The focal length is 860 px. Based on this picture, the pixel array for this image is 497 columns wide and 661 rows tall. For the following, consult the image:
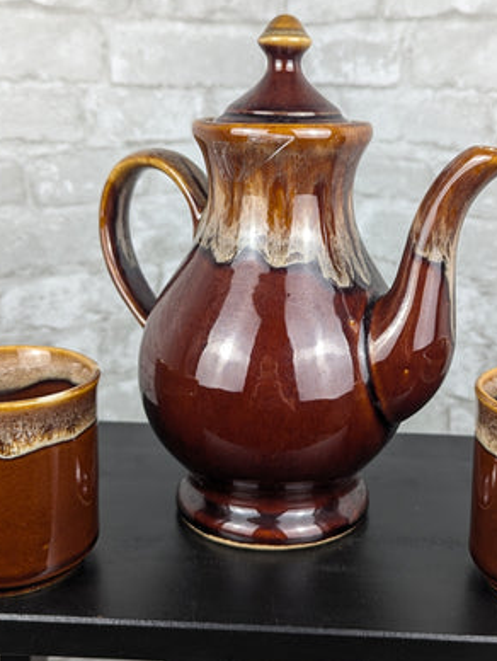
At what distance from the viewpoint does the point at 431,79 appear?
0.93 meters

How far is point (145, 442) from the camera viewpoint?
0.79 m

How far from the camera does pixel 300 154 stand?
0.55 metres

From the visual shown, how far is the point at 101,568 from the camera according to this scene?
60 centimetres

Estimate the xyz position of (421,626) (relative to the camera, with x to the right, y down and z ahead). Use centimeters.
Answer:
(11, 18, 54)

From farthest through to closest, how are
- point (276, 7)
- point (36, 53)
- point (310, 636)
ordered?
1. point (276, 7)
2. point (36, 53)
3. point (310, 636)

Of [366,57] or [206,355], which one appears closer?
[206,355]

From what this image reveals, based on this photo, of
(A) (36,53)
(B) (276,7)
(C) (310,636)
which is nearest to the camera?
(C) (310,636)

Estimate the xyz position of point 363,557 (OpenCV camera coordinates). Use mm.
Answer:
(81, 159, 611)

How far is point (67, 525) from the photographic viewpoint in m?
0.56

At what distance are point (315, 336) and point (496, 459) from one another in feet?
0.44

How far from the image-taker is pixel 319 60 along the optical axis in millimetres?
1046

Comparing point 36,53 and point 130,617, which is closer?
point 130,617

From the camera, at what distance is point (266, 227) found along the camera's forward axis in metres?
0.56

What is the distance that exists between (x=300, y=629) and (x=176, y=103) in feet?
2.17

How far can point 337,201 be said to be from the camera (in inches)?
23.0

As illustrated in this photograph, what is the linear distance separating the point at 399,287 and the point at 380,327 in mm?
31

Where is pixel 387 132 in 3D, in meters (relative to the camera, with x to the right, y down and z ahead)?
(0.16, -0.23, 0.99)

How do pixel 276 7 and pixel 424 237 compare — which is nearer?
pixel 424 237

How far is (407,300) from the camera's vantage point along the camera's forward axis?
0.56 m

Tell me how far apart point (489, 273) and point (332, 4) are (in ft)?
1.25

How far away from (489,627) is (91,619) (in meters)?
0.25

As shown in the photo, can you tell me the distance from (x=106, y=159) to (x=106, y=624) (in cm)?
57
